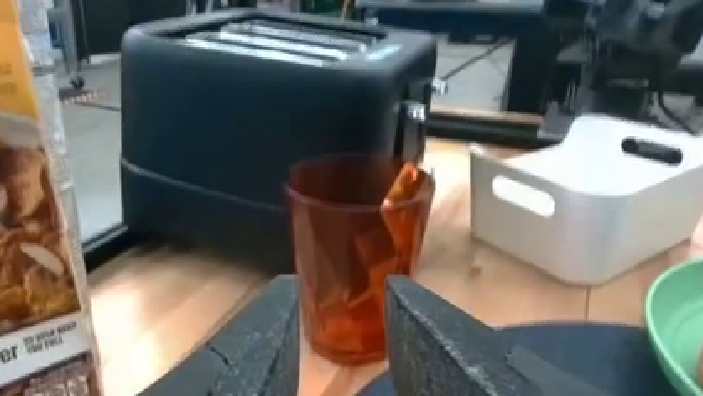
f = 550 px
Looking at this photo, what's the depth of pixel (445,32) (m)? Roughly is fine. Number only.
1.19

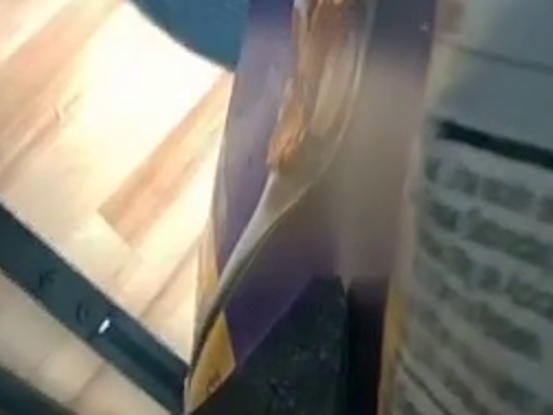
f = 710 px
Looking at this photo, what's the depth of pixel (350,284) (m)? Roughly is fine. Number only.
0.10

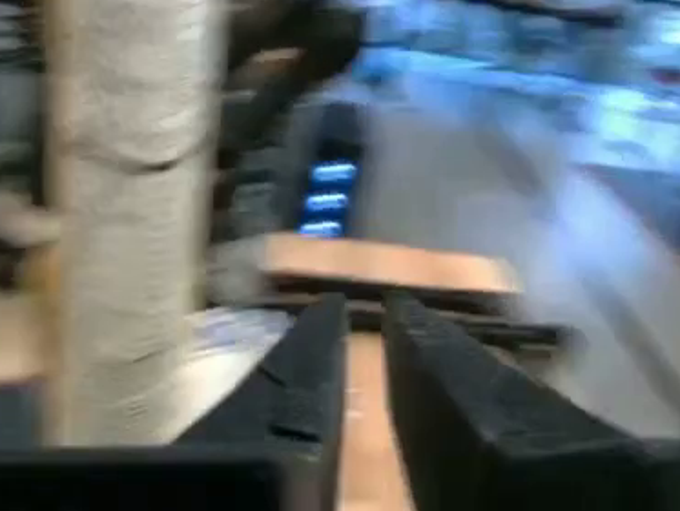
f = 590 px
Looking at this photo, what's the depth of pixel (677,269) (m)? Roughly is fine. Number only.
2.80

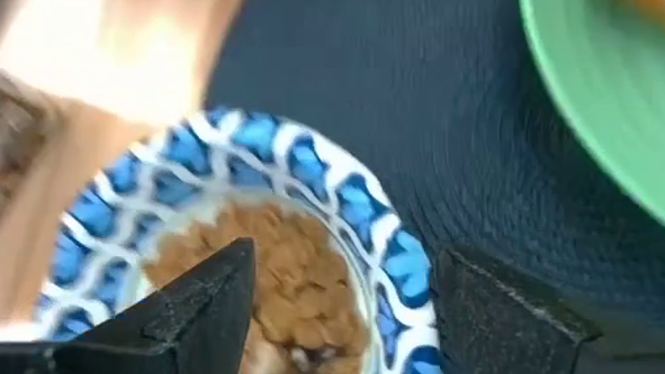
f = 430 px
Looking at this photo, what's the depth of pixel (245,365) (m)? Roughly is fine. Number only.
0.19

